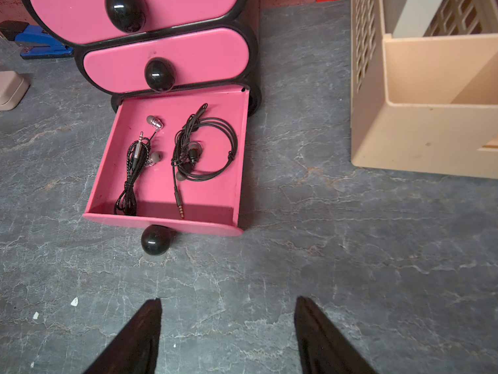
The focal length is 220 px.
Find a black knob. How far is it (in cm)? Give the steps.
Position in the image: (124, 7)
Opposite edges: (107, 12), (143, 12)
Size in pixels = 143 − 107 = 36 px
Real size ≈ 2.7 cm
Distance = focal length × real size / size in pixels = 220 × 2.7 / 36 = 16.5 cm
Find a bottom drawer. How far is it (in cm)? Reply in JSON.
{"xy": [210, 197], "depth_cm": 25.6}
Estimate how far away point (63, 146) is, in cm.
35.4
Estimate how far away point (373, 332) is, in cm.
18.4
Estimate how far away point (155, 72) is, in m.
0.216
